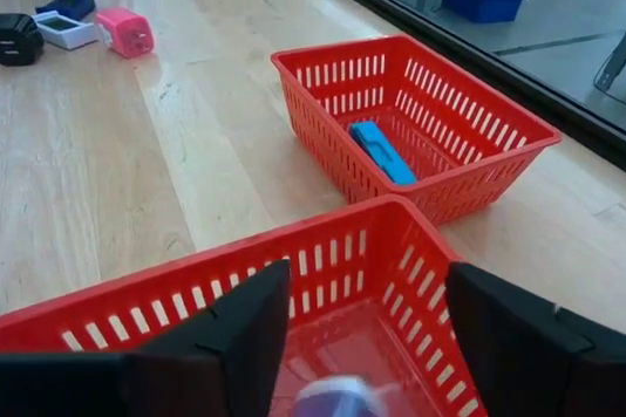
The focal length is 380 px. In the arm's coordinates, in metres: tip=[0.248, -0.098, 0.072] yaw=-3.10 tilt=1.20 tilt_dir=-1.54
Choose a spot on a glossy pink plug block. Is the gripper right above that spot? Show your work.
Glossy pink plug block: pixel (123, 26)
Going straight down, the gripper lands at: (348, 384)
Offset right in the picture ≈ -0.202 m
Offset up in the picture ≈ 0.302 m
Picture right, in the arm's axes = (cos(yaw), sin(yaw)) = (cos(-3.10), sin(-3.10)) = (-0.999, -0.042)
Picture up, in the arm's axes = (-sin(yaw), cos(yaw)) = (0.042, -0.999)
Move = offset right · picture right + offset up · picture up = -0.202 · (-0.999, -0.042) + 0.302 · (0.042, -0.999) = (0.214, -0.293) m
Goal = tip + move = (0.248, -0.098) + (0.214, -0.293) = (0.462, -0.391) m
Distance to move = √(0.214² + (-0.293)²) = 0.363 m
Lined up (within 0.02 m)? 0.363 ≥ 0.02, so no
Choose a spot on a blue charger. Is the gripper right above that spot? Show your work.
Blue charger: pixel (366, 132)
Going straight down, the gripper lands at: (348, 384)
Offset right in the picture ≈ 0.011 m
Offset up in the picture ≈ 0.130 m
Picture right, in the arm's axes = (cos(yaw), sin(yaw)) = (cos(-3.10), sin(-3.10)) = (-0.999, -0.042)
Picture up, in the arm's axes = (-sin(yaw), cos(yaw)) = (0.042, -0.999)
Move = offset right · picture right + offset up · picture up = 0.011 · (-0.999, -0.042) + 0.130 · (0.042, -0.999) = (-0.006, -0.130) m
Goal = tip + move = (0.248, -0.098) + (-0.006, -0.130) = (0.242, -0.228) m
Distance to move = √((-0.006)² + (-0.130)²) = 0.130 m
Lined up (within 0.02 m)? 0.130 ≥ 0.02, so no
